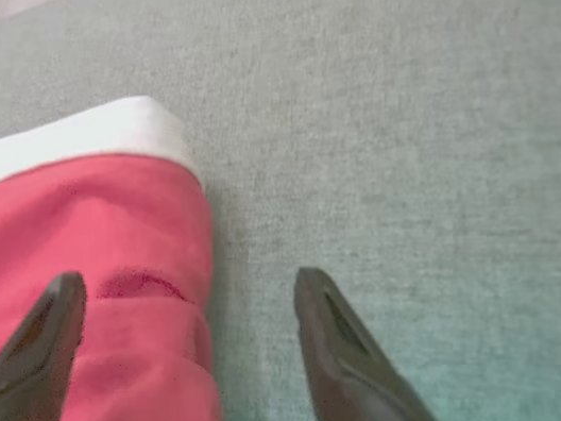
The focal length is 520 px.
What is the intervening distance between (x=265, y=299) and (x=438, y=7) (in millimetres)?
107

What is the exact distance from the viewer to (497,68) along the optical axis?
0.160 metres

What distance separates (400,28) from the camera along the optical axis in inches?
7.01

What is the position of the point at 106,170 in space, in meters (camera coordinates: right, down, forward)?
(-0.044, -0.010, 0.128)

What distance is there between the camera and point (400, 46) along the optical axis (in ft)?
0.571

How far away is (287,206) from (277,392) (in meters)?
0.053

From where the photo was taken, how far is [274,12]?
0.666 feet

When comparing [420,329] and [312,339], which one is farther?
[420,329]

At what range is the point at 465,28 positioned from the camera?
0.170 meters

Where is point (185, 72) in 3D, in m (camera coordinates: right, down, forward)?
(-0.036, -0.052, 0.198)

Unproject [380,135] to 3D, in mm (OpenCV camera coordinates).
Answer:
(28, -21, 159)

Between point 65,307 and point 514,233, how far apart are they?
0.105 meters

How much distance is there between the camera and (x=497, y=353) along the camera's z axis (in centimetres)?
12.4

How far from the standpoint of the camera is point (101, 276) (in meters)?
0.116

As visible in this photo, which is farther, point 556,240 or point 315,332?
point 556,240

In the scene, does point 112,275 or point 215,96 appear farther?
point 215,96

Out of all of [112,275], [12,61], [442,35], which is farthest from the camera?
[12,61]

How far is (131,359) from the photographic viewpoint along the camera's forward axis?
0.339 feet

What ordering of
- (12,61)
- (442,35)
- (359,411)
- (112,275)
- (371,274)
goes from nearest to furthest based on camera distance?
1. (359,411)
2. (112,275)
3. (371,274)
4. (442,35)
5. (12,61)

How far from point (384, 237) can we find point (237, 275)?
0.041 meters

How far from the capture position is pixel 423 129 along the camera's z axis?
156 mm

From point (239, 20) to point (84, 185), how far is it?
10.8cm
